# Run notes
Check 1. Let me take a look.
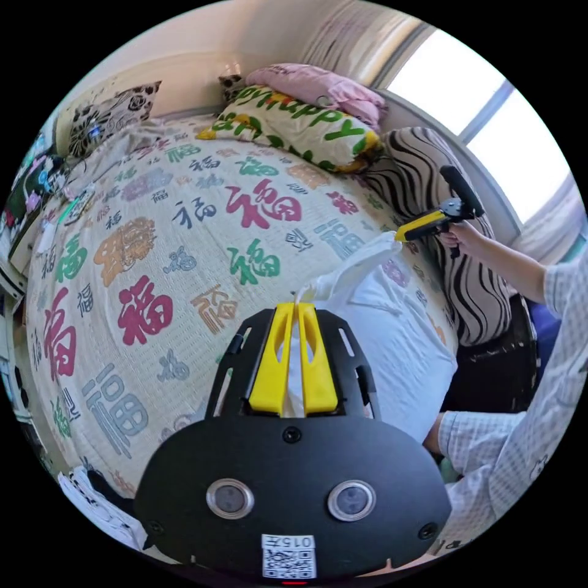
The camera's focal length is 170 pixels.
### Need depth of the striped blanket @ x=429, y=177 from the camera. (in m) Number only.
0.429

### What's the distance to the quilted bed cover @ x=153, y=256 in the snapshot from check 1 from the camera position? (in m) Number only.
0.272

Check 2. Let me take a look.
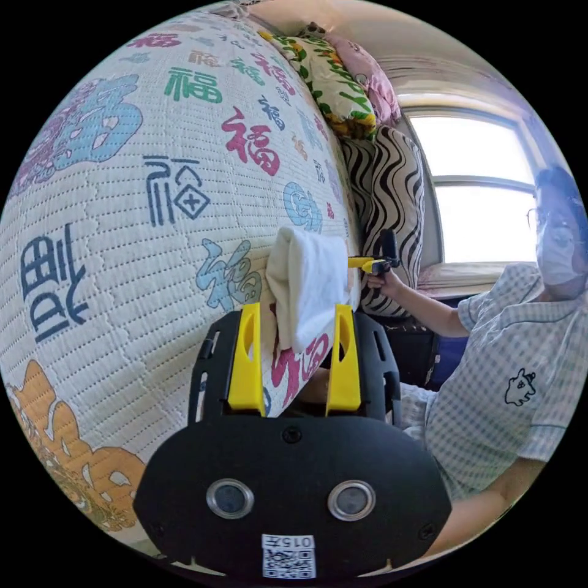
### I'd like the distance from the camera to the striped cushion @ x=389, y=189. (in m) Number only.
0.587

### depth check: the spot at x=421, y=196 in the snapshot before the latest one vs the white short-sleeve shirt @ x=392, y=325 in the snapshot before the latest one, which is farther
spot at x=421, y=196 in the snapshot before the latest one

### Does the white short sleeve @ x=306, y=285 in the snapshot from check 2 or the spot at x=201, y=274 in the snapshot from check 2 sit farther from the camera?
white short sleeve @ x=306, y=285 in the snapshot from check 2

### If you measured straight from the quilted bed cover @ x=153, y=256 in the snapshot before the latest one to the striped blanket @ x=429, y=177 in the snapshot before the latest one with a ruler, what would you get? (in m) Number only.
0.891

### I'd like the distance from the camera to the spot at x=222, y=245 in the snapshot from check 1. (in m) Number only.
0.328

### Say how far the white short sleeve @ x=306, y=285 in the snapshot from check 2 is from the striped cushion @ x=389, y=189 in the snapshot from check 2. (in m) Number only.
0.721

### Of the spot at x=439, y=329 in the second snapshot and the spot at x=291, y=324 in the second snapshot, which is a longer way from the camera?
spot at x=439, y=329 in the second snapshot

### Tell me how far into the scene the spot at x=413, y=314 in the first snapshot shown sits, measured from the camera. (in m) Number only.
0.443

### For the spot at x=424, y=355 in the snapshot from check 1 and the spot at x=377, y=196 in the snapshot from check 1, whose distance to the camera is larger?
spot at x=377, y=196 in the snapshot from check 1

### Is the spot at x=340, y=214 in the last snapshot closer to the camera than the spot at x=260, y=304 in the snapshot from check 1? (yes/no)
no

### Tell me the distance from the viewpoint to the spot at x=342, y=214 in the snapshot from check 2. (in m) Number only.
0.514

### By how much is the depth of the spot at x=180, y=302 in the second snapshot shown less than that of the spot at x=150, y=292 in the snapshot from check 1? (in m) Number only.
0.134

